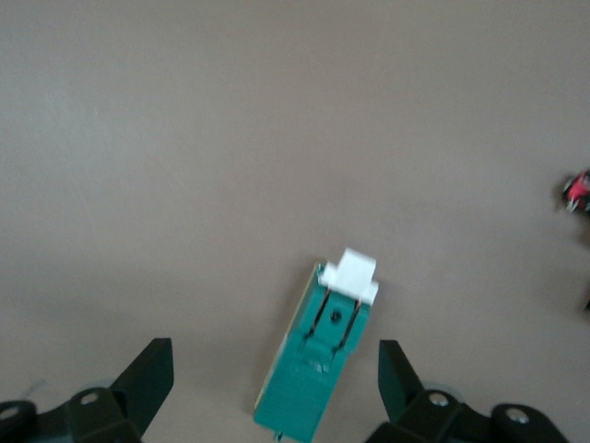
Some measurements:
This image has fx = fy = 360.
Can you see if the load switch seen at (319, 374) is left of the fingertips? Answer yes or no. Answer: no
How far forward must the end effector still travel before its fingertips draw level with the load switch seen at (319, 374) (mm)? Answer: 79 mm
